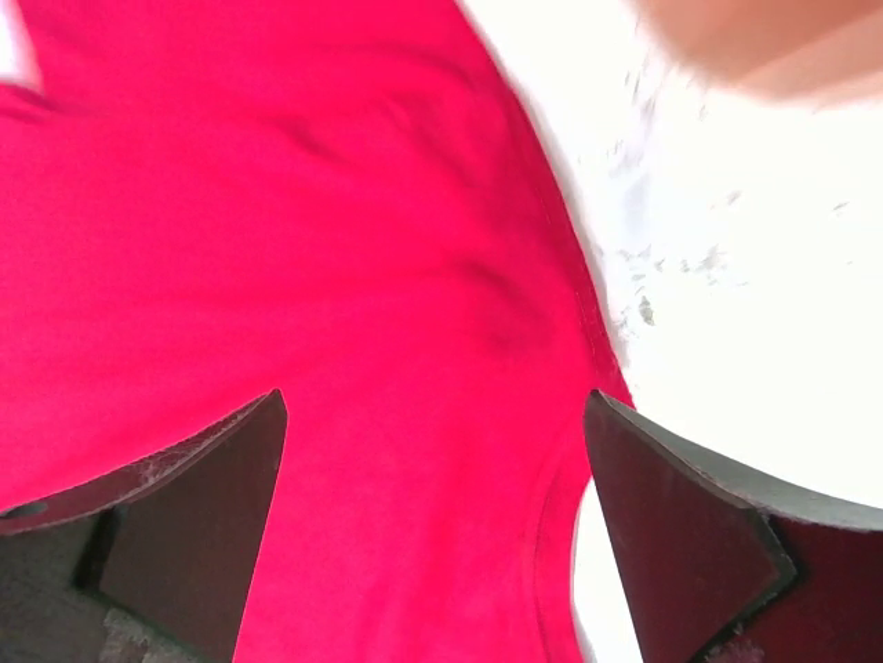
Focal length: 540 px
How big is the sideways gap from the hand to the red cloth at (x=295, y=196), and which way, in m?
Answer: The TCP must translate sideways to align with the red cloth at (x=295, y=196), by 0.063 meters left.
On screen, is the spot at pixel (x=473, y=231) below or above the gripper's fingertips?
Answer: The spot at pixel (x=473, y=231) appears above the gripper's fingertips in the frame.
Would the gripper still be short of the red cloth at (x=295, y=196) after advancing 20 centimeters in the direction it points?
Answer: no
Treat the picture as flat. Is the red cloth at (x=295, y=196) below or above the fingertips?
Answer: The red cloth at (x=295, y=196) appears above the fingertips in the picture.
